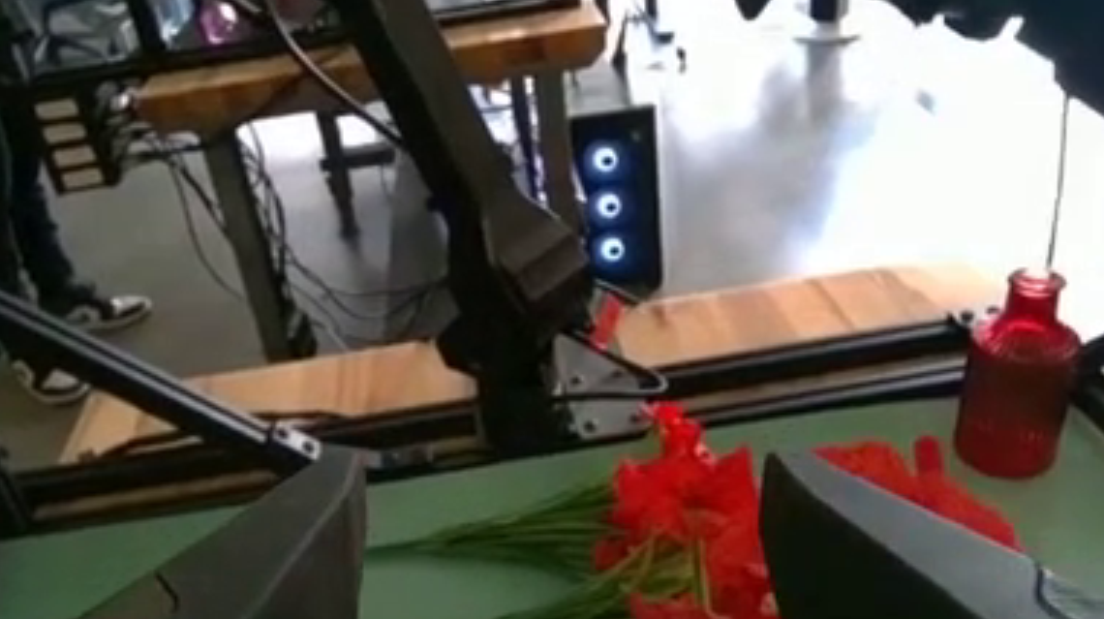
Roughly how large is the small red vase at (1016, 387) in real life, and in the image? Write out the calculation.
Real size ≈ 12.6 cm
Endpoints: (999, 474), (1040, 272)
Size in pixels = √((1040 − 999)² + (474 − 272)²) = 206 px
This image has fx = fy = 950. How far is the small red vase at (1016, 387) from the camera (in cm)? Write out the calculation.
Distance = focal length × real size ÷ size in pixels = 950 × 12.6 ÷ 206 = 58.1 cm
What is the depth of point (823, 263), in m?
2.467
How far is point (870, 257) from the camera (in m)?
2.450
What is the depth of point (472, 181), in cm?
55.8
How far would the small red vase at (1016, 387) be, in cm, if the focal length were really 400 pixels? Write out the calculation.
Distance = focal length × real size ÷ size in pixels = 400 × 12.6 ÷ 206 = 24.5 cm
